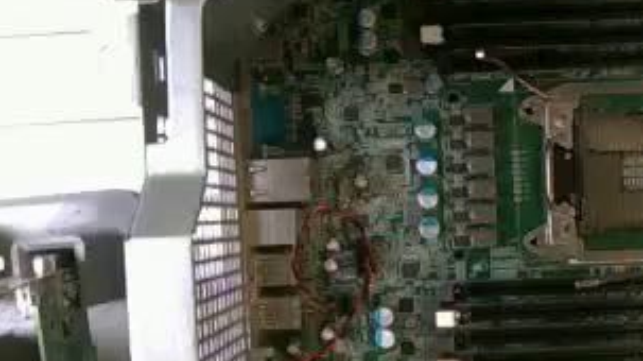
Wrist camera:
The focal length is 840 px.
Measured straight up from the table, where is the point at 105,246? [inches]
It's 0.0 inches up.
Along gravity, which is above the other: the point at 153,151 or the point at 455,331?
The point at 153,151 is higher.
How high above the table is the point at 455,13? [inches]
Its height is 0.8 inches.
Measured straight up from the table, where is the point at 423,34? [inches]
It's 1.2 inches up.
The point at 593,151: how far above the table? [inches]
It's 0.7 inches up.
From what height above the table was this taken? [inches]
The camera is at 14.7 inches.
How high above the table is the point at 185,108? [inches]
It's 5.9 inches up.
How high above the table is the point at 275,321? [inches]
Its height is 1.1 inches.
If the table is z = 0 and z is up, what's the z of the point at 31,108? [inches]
It's 0.0 inches up.
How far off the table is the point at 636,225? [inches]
Its height is 0.6 inches.
